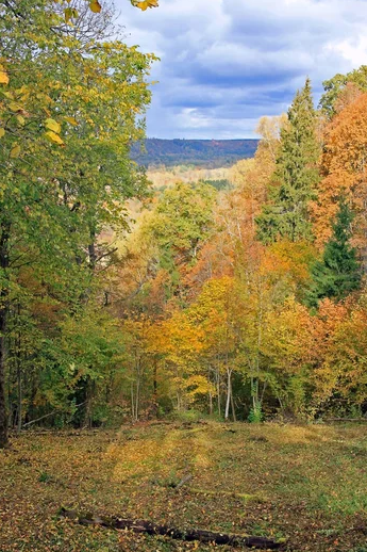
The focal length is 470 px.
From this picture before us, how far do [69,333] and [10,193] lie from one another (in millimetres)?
7659

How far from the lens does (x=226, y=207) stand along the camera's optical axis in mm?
44635

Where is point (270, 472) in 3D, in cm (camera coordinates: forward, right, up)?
(1076, 202, -454)

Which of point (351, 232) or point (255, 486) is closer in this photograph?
point (255, 486)

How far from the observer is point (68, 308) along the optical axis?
510 inches

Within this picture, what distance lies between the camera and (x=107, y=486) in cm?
971

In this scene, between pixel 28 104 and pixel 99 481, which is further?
pixel 99 481

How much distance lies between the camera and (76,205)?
11.6 meters

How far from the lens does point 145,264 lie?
1657 inches

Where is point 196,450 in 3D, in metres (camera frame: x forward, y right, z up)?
(13.26, 0.36, -4.95)

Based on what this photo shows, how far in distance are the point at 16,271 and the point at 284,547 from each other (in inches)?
357

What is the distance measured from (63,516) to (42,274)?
6.45 m

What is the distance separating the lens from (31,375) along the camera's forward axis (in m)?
20.9

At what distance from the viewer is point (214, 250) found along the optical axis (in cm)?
3923

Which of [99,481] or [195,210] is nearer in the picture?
[99,481]

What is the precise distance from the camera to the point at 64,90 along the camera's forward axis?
7270 millimetres

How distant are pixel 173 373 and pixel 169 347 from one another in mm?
2332

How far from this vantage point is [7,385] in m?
19.3

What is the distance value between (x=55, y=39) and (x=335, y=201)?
3112 centimetres

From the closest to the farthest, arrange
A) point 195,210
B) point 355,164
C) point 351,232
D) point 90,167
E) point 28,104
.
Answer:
1. point 28,104
2. point 90,167
3. point 351,232
4. point 355,164
5. point 195,210

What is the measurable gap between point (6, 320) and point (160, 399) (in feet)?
62.9

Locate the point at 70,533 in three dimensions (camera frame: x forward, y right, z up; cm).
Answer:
(658, -161, -366)

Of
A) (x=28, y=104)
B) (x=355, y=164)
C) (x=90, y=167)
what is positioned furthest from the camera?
(x=355, y=164)
